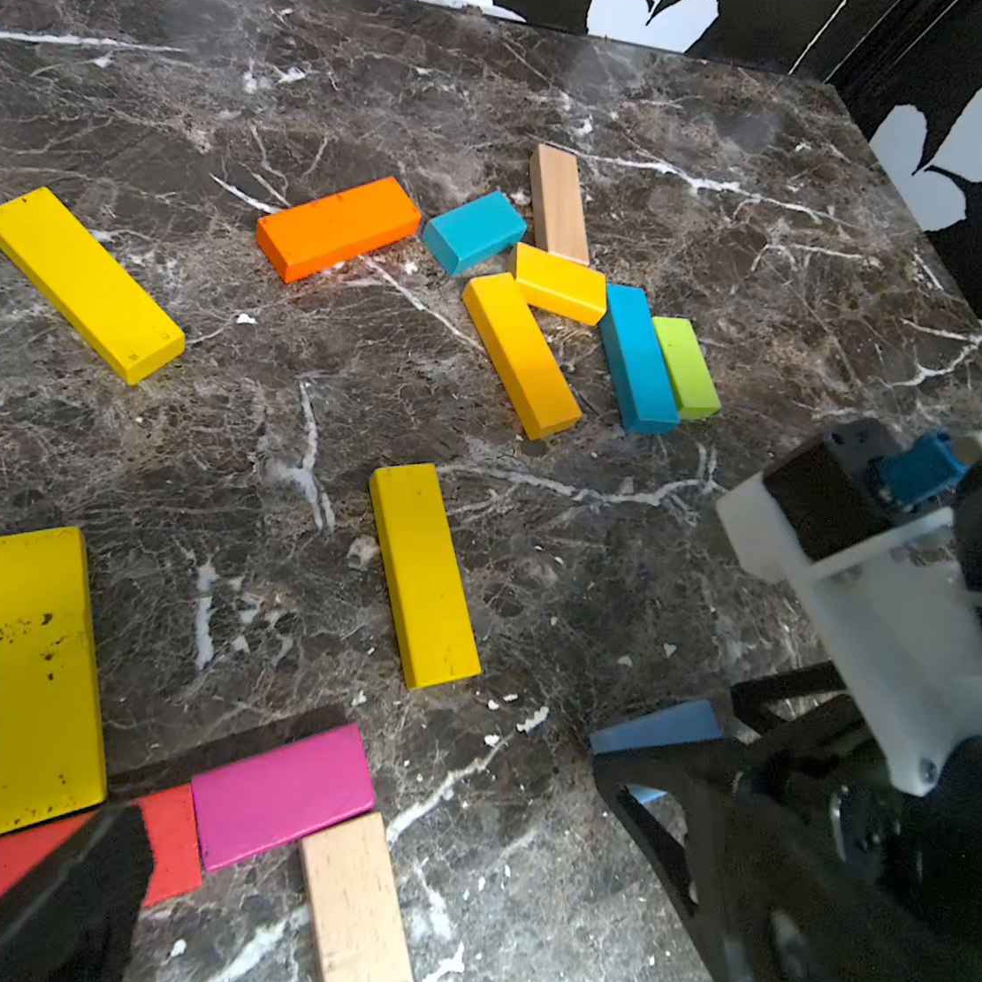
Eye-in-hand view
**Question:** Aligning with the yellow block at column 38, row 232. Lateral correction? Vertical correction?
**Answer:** left 167 millimetres and up 64 millimetres

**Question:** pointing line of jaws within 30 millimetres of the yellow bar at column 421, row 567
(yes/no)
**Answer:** no

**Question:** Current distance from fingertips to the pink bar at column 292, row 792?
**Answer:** about 134 millimetres

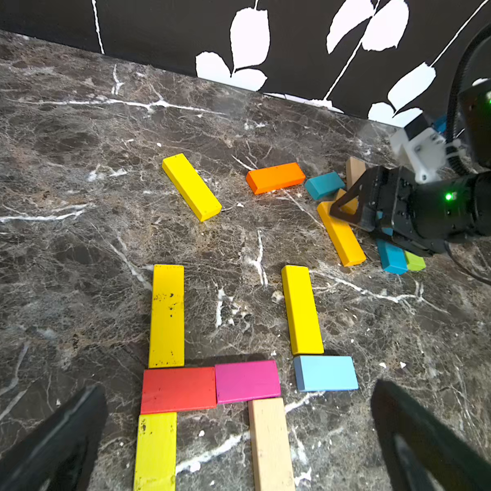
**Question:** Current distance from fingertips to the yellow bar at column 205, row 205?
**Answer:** about 251 millimetres

